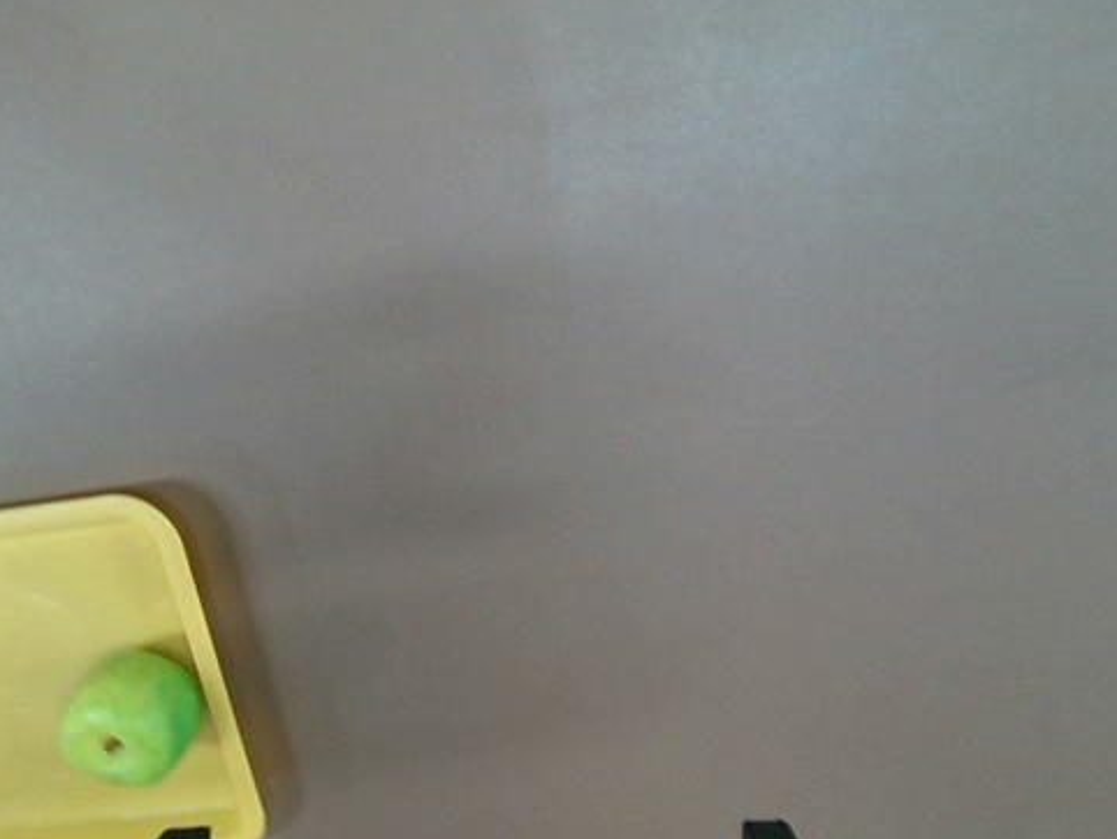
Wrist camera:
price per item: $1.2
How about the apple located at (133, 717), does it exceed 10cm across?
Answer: no
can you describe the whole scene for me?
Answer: a plain grey surface fills most of the view, with soft patches of light and shadow on it. in the lower left corner there's part of a yellow tray with a green apple in it. two dark tips, probably the gripper's, poke in at the bottom edge.
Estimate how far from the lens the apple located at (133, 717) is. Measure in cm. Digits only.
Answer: 52.7
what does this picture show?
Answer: it shows a green apple in a yellow tray at the lower left of a mostly empty grey surface.
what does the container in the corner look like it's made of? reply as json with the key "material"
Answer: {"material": "plastic"}
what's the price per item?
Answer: the price per item is $1.2.
